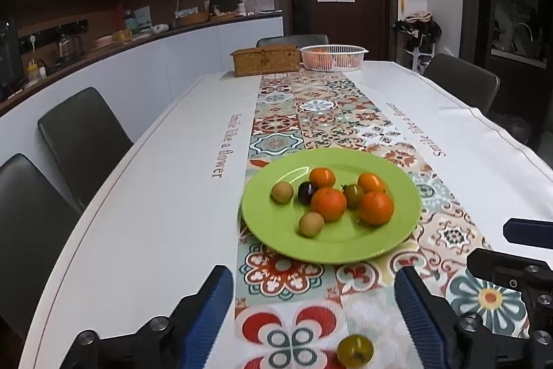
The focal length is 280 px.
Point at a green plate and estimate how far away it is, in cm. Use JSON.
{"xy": [345, 240], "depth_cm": 29.1}
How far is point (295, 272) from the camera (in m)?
0.267
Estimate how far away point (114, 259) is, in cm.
27.7
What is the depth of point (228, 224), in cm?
32.5
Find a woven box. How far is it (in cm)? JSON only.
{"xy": [270, 58], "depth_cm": 92.5}
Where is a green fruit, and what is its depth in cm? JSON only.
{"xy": [283, 191], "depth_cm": 33.3}
